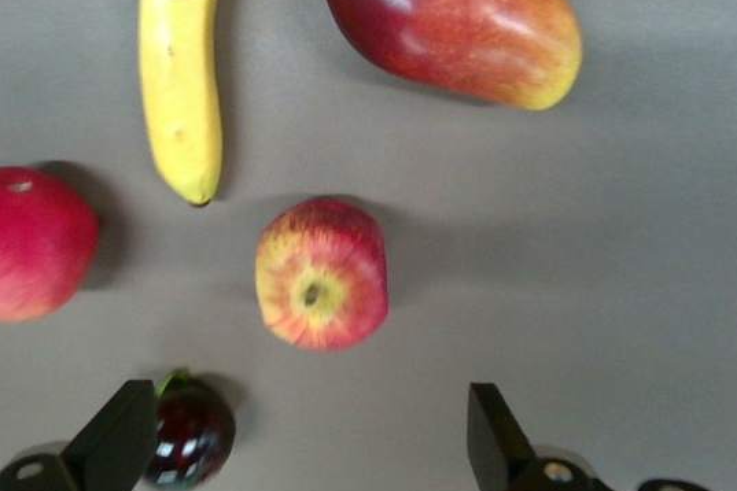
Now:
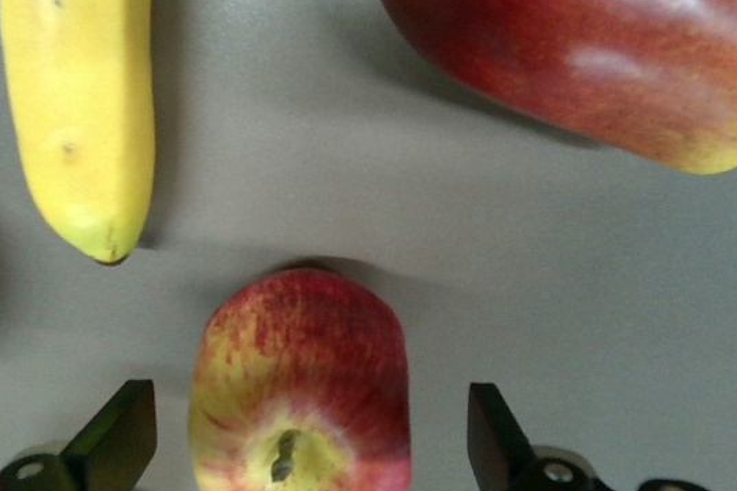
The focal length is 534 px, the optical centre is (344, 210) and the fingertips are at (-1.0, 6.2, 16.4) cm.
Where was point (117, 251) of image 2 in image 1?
[205, 195]
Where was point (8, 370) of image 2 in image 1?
[136, 294]
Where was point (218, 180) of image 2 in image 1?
[261, 151]
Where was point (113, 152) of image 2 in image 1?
[202, 133]
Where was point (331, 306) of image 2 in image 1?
[333, 210]
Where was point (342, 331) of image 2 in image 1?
[339, 220]
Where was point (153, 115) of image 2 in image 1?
[220, 114]
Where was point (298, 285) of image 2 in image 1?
[313, 204]
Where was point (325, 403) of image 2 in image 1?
[330, 255]
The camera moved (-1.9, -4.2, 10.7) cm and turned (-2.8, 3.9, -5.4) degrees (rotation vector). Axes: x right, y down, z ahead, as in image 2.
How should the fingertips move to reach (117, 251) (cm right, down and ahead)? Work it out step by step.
In image 1: (205, 195)
Lens distortion: small
With the camera's turn undone = (205, 195) rotated by (2.8, -3.9, 5.4) degrees = (168, 153)
Parallax in y = 153 − 251 = -98 px
Pixels from centre = 153 − 210 = -57 px
Depth = (focal length × move down − pixels from centre × move ahead) / parallax = (534 × (-4.2) − (-57) × 10.7) / (-98) = (-2242.8 − (-609.9)) / (-98) = -1632.9 / (-98) = 16.7 cm
Right of the camera = (x − centre x) × depth / focal length = (117 − 344) × 16.7 / 534 = -7.1 cm
Down from the camera = (y − centre y) × depth / focal length = (251 − 210) × 16.7 / 534 = 1.3 cm
From the fingertips = (right, down, depth) − fingertips = (-7.1, 1.3, 16.7) − (-1.0, 6.2, 16.4) = (-6.1, -4.9, 0.3) cm
Is that point where the fingertips would close? no
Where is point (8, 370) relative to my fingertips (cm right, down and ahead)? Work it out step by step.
In image 1: (136, 294)
Lens distortion: small
With the camera's turn undone = (136, 294) rotated by (2.8, -3.9, 5.4) degrees = (88, 247)
Parallax in y = 247 − 370 = -123 px
Pixels from centre = 247 − 210 = 37 px
Depth = (focal length × move down − pixels from centre × move ahead) / parallax = (534 × (-4.2) − 37 × 10.7) / (-123) = (-2242.8 − 395.9) / (-123) = -2638.7 / (-123) = 21.5 cm
Right of the camera ≈ -13.7 cm
Down from the camera ≈ 6.6 cm
From the fingertips = (right, down, depth) − fingertips = (-13.7, 6.6, 21.5) − (-1.0, 6.2, 16.4) = (-12.7, 0.4, 5.1) cm
Is that point where the fingertips would close? no
